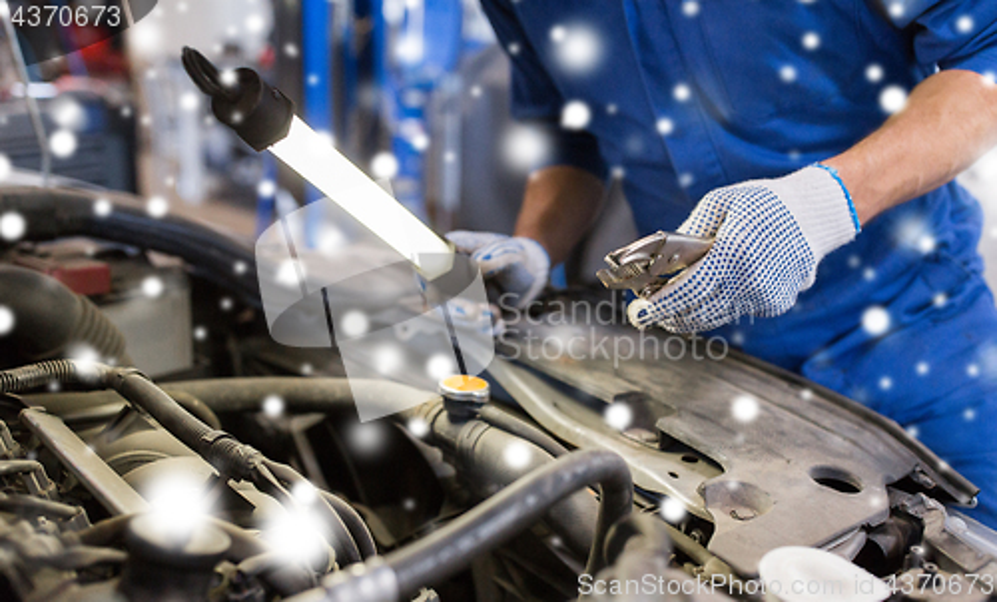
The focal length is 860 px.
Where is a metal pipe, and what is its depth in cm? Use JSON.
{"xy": [84, 463], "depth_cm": 78.7}
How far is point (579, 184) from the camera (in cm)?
166.8
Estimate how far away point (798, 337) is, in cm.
134.6
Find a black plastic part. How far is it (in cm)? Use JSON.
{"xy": [242, 100], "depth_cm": 76.3}
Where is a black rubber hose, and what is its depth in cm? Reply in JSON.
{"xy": [258, 389], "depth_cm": 111.8}
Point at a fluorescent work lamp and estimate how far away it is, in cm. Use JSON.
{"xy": [316, 160], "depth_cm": 85.9}
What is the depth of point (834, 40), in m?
1.229
